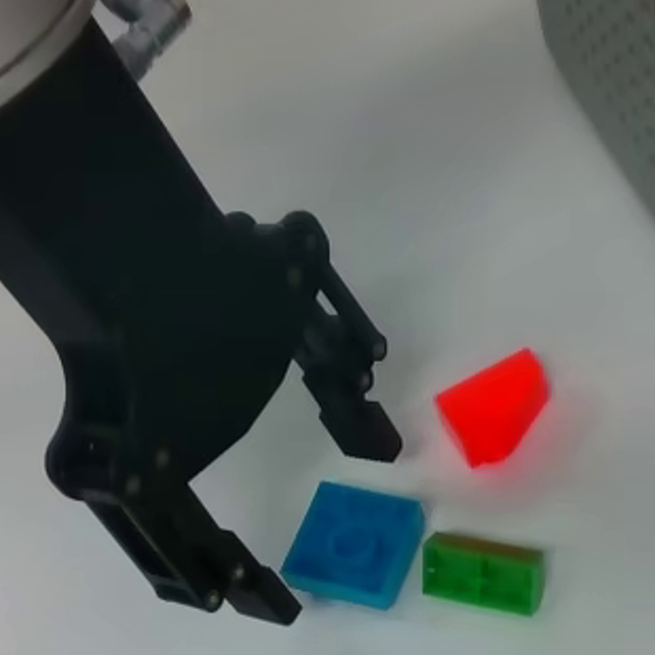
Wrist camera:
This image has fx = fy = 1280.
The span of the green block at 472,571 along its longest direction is 0.03 m.
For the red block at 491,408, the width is 0.03 m.
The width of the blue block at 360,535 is 0.03 m.
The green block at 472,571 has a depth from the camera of 0.34 m.
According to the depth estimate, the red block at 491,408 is 0.36 m from the camera.
